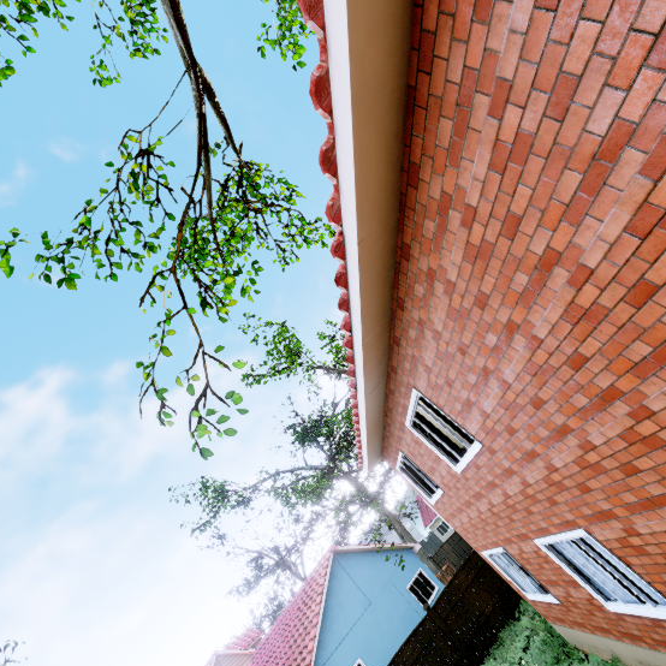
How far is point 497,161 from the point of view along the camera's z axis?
9.01 ft

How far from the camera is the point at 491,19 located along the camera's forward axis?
218 centimetres

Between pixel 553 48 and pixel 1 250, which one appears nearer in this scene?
pixel 553 48

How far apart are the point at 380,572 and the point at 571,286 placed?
2327 centimetres

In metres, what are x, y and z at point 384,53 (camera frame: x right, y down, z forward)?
(0.35, -1.91, 2.53)

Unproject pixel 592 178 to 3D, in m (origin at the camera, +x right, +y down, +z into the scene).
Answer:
(1.63, -0.97, 2.34)

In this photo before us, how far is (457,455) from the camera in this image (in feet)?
24.0

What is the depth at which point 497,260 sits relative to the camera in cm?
337

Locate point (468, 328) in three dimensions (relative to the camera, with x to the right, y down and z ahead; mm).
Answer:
(1558, -58, 4368)

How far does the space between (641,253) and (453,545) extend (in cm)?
3001

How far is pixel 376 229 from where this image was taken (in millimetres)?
3847

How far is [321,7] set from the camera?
97.5 inches

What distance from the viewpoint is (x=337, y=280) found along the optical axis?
4.58 meters

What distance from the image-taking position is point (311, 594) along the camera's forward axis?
20.1m

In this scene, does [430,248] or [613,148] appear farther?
[430,248]

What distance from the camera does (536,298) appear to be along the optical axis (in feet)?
10.9

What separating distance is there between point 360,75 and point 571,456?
4516mm

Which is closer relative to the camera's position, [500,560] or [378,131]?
[378,131]

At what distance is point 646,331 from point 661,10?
6.46 ft

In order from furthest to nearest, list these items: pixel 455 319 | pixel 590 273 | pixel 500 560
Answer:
1. pixel 500 560
2. pixel 455 319
3. pixel 590 273

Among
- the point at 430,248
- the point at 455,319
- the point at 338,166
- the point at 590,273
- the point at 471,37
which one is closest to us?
the point at 471,37

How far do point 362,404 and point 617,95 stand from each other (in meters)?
6.23

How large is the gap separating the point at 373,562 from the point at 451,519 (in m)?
13.9
